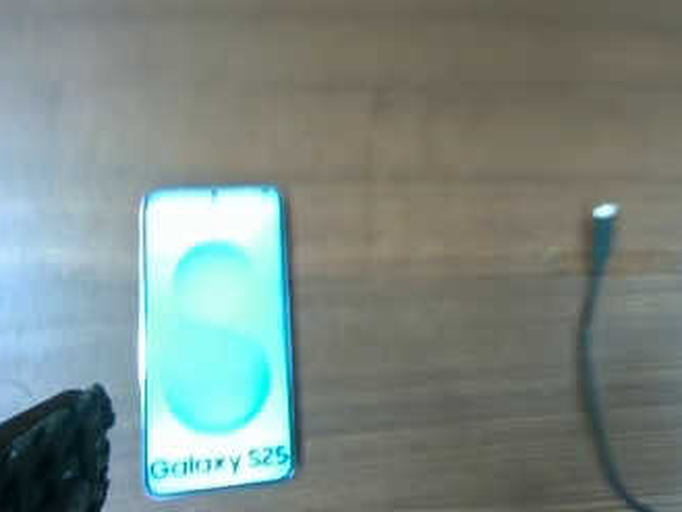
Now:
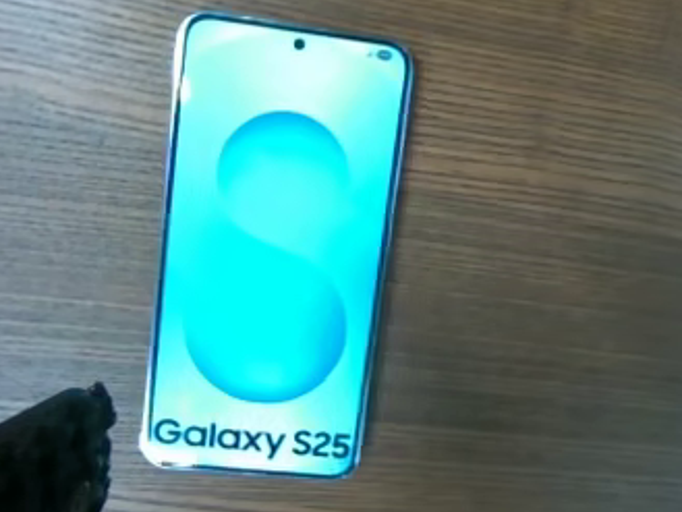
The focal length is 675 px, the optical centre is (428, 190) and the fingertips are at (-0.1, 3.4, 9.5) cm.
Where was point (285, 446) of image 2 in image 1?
[242, 463]
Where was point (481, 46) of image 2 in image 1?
[322, 184]
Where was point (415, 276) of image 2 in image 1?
[311, 332]
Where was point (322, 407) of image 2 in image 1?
[263, 429]
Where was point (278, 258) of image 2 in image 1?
[218, 332]
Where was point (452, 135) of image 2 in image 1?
[317, 239]
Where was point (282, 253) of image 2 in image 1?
[220, 329]
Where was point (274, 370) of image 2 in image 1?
[226, 409]
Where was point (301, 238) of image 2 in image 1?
[231, 317]
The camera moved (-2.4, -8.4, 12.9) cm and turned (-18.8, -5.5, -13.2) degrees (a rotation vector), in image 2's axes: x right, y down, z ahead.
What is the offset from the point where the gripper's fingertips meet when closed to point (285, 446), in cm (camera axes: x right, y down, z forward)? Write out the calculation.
Match in image 1: (242, 463)
Lens distortion: small
Without the rotation = (242, 463) rotated by (18.8, 5.5, 13.2) degrees = (291, 189)
Shift in y = 189 − 446 = -257 px
Pixels from centre = 189 − 190 = -1 px
Depth = (focal length × move down − pixels from centre × move ahead) / shift = (675 × (-8.4) − (-1) × 12.9) / (-257) = (-5670 − (-12.9)) / (-257) = -5657.1 / (-257) = 22.0 cm
Right of the camera = (x − centre x) × depth / focal length = (285 − 428) × 22.0 / 675 = -4.7 cm
Down from the camera = (y − centre y) × depth / focal length = (446 − 190) × 22.0 / 675 = 8.3 cm
Offset = (right, down, depth) − fingertips = (-4.7, 8.3, 22.0) − (-0.1, 3.4, 9.5) = (-4.6, 4.9, 12.5) cm
Would the fingertips close on that exact spot? no
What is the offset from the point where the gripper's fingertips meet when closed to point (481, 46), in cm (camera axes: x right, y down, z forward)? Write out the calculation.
Match in image 1: (322, 184)
Lens distortion: small
Without the rotation = (322, 184) rotated by (18.8, 5.5, 13.2) degrees = (414, -62)
Shift in y = -62 − 46 = -108 px
Pixels from centre = -62 − 190 = -252 px
Depth = (focal length × move down − pixels from centre × move ahead) / shift = (675 × (-8.4) − (-252) × 12.9) / (-108) = (-5670 − (-3250.8)) / (-108) = -2419.2 / (-108) = 22.4 cm
Right of the camera = (x − centre x) × depth / focal length = (481 − 428) × 22.4 / 675 = 1.8 cm
Down from the camera = (y − centre y) × depth / focal length = (46 − 190) × 22.4 / 675 = -4.8 cm
Offset = (right, down, depth) − fingertips = (1.8, -4.8, 22.4) − (-0.1, 3.4, 9.5) = (1.9, -8.2, 12.9) cm
Would the fingertips close on that exact spot? no
